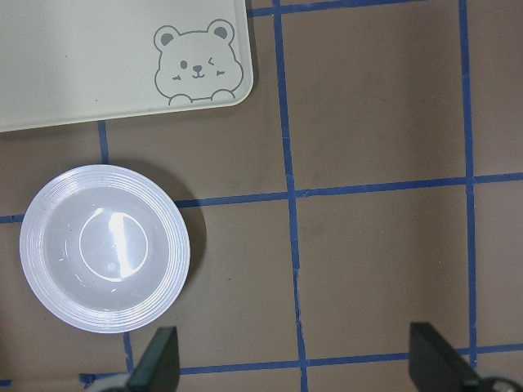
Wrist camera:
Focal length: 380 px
Q: How far forward until the jaws are level with the plate at pixel (104, 238)?
A: In the pointing direction, the distance still to close between the jaws and the plate at pixel (104, 238) is 0.355 meters.
Q: For alignment with the plate at pixel (104, 238), would you move the gripper left or right?
A: Relative to my fingers, the plate at pixel (104, 238) is on my left.
